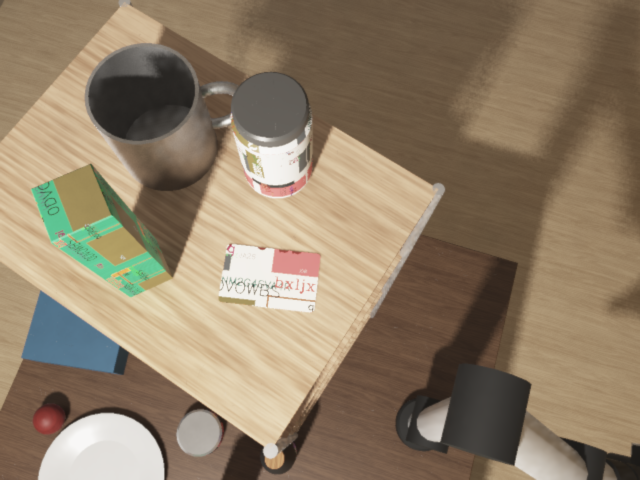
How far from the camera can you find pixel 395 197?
58.1 cm

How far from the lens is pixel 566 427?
5.854 feet

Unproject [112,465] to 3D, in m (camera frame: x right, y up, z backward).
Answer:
(-0.392, -0.426, -1.171)

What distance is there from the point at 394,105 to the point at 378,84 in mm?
94

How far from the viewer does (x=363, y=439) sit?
3.912 feet

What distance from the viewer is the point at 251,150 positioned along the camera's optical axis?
48.2cm

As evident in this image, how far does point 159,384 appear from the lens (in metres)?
1.218

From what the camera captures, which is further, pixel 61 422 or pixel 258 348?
pixel 61 422

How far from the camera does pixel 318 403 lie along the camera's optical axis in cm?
121.1

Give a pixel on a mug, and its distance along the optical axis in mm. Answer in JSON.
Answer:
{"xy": [150, 109], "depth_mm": 600}

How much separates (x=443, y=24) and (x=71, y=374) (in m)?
1.667

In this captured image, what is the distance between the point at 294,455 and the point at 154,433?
0.311m

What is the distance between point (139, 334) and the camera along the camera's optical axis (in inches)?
21.35

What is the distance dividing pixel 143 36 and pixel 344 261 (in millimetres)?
309

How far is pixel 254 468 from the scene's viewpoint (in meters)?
1.175

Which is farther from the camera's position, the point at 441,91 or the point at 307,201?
the point at 441,91

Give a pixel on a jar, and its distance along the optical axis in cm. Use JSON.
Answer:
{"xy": [273, 133], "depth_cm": 46.4}

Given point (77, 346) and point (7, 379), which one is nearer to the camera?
point (77, 346)

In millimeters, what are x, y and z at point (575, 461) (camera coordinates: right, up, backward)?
(302, -262, -732)
